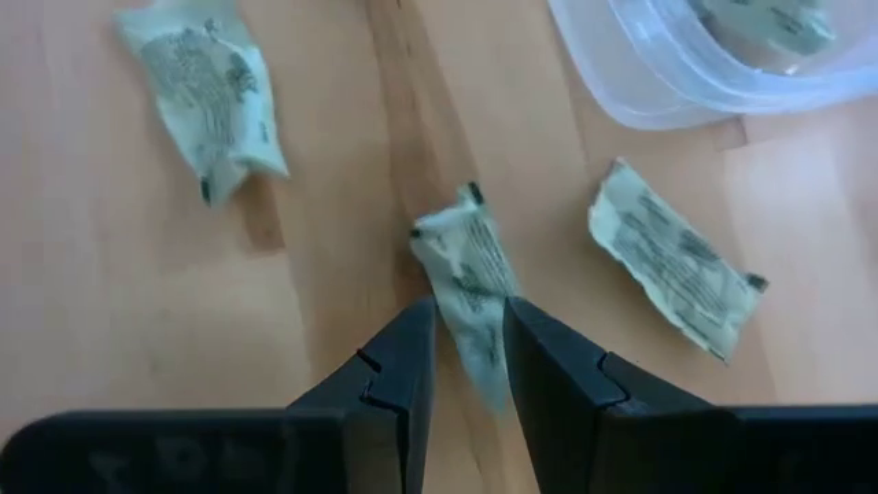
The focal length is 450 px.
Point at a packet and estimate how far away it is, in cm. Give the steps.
Position in the image: (190, 41)
Endpoints: (160, 115), (264, 63)
Span in the image = sqrt((264 - 160)^2 + (115 - 63)^2) = 116 px
Real span: about 2.9 cm
Depth = focal length * real span / span in the image = 450 * 2.9 / 116 = 11.2 cm
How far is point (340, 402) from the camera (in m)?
0.060
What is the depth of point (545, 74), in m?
0.132
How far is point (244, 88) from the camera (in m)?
0.109
